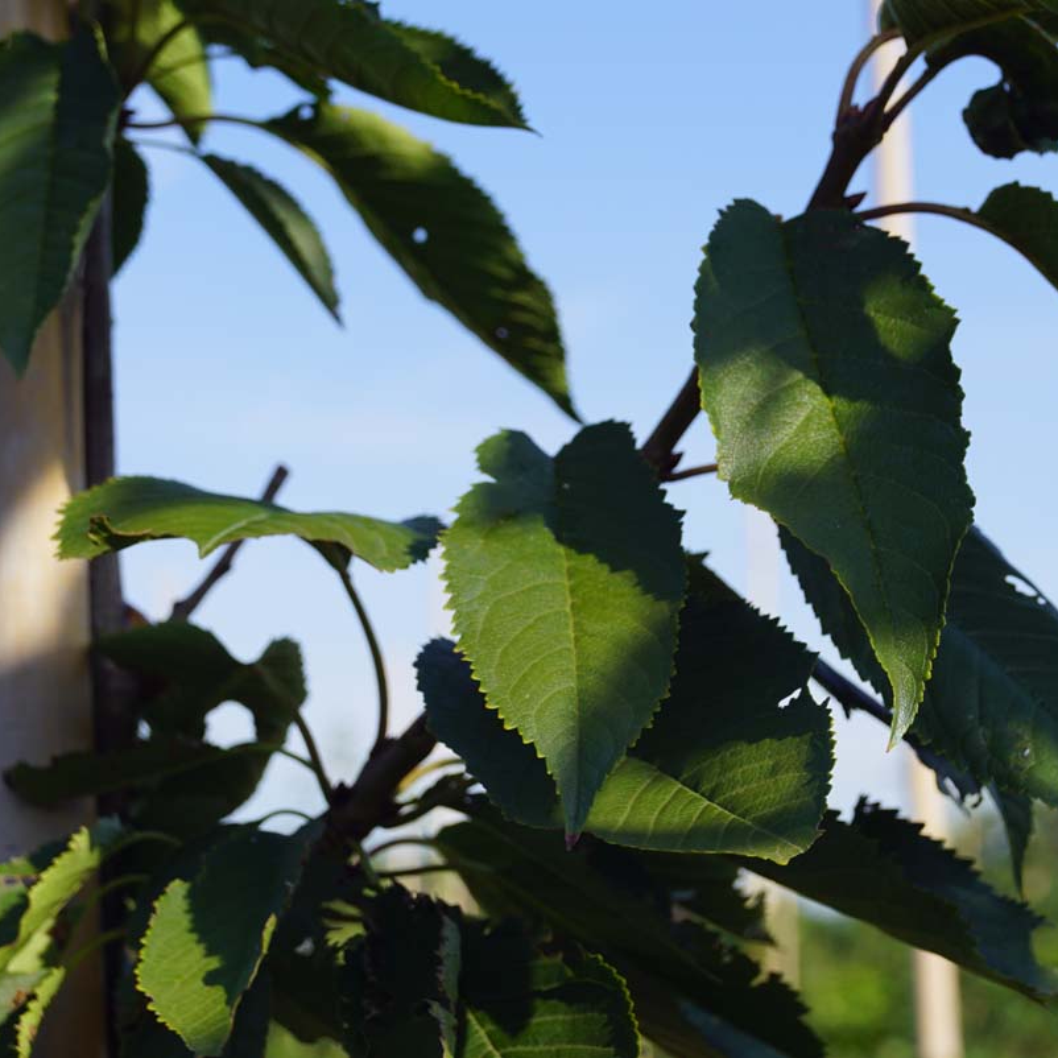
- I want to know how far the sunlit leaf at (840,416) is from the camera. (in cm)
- around 52.4 cm
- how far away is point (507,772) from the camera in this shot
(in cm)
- around 53.9 cm
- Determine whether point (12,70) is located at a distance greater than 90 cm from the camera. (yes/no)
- no
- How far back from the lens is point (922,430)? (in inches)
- around 20.5 in
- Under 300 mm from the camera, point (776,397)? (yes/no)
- no
